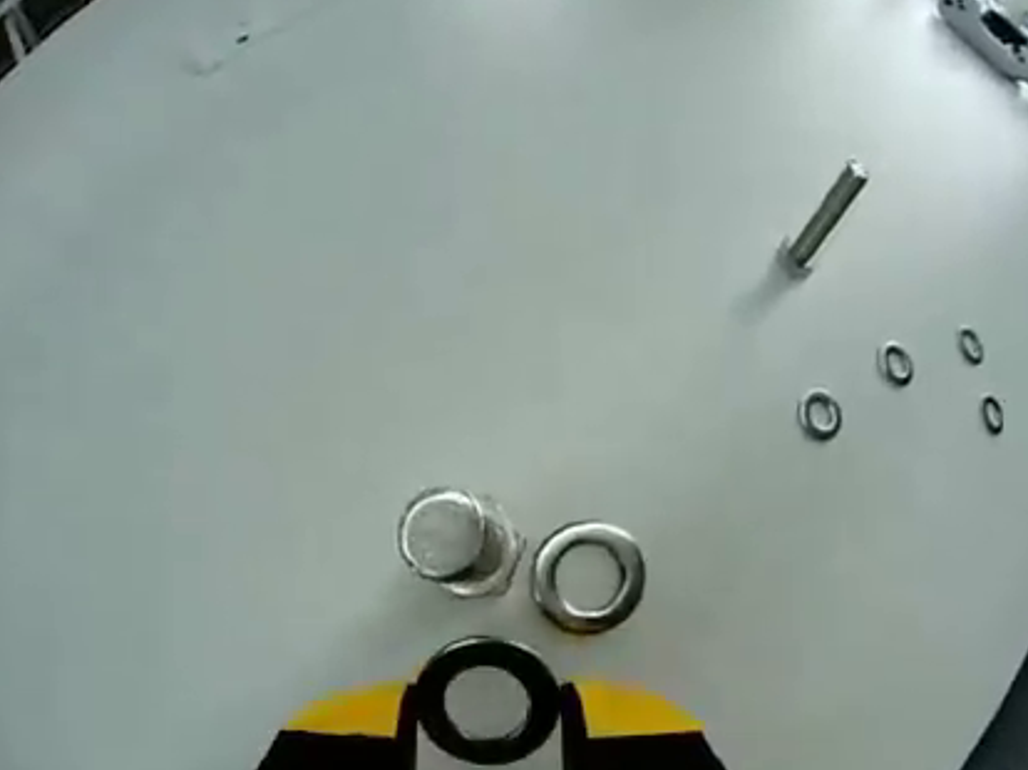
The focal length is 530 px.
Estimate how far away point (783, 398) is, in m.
0.175
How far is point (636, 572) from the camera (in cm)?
15.7
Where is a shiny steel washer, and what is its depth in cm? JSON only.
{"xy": [622, 547], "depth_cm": 16.0}
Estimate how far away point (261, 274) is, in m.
0.205
